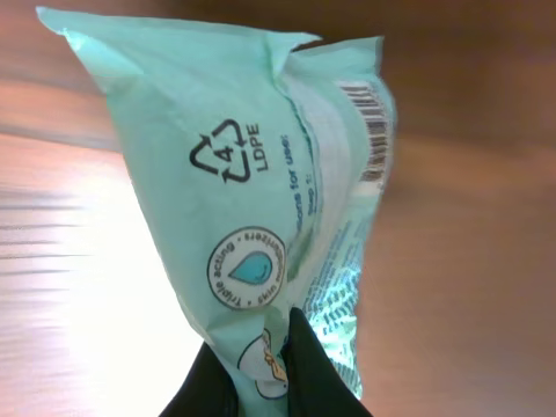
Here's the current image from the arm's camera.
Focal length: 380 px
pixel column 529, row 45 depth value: 4.6in
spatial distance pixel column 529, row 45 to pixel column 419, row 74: 1.4in
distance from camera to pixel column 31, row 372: 5.2in
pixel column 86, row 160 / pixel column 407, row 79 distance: 3.9in
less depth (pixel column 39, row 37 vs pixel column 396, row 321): pixel column 39, row 37
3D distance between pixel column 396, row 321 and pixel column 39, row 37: 5.9in
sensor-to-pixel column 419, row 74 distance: 4.5in
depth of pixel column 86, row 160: 4.2in
